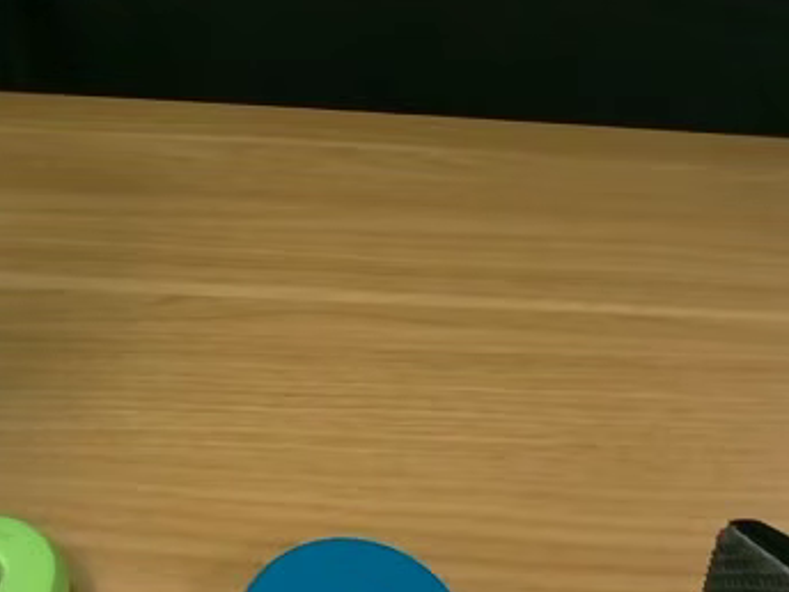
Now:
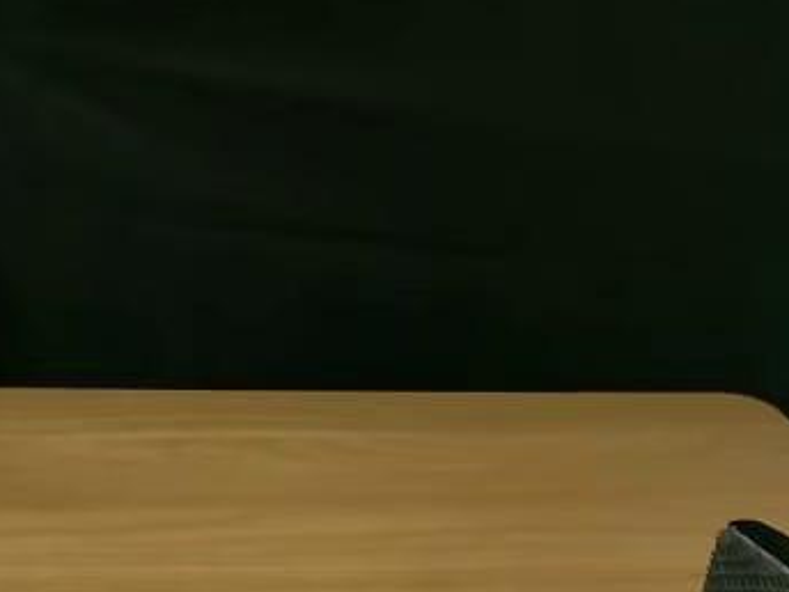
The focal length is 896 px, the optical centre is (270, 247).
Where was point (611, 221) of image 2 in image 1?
out of view
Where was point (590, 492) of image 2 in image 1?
[721, 214]
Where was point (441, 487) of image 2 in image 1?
[549, 200]
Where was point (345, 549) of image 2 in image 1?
[440, 245]
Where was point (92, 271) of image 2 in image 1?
out of view
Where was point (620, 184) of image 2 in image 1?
out of view
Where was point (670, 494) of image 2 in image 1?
out of view
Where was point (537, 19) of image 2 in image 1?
out of view
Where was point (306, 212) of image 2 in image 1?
out of view
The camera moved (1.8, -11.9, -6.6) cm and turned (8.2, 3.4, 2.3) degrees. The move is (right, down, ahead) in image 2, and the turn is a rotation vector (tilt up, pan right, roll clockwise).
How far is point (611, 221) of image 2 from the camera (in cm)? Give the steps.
Same point in image 1: out of view, so can't triangulate
Estimated depth ≈ 74.6 cm
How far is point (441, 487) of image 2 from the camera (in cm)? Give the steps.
Same point in image 1: (549, 200)
Lens distortion: small
Without the rotation = (549, 200) rotated by (-8.2, -3.4, -2.3) degrees = (493, 318)
Parallax in y = 318 − 487 = -169 px
Pixels from centre = 318 − 247 = 71 px
Depth = (focal length × move down − pixels from centre × move ahead) / parallax = (896 × (-11.9) − 71 × (-6.6)) / (-169) = (-10662.4 − (-468.6)) / (-169) = -10193.8 / (-169) = 60.3 cm
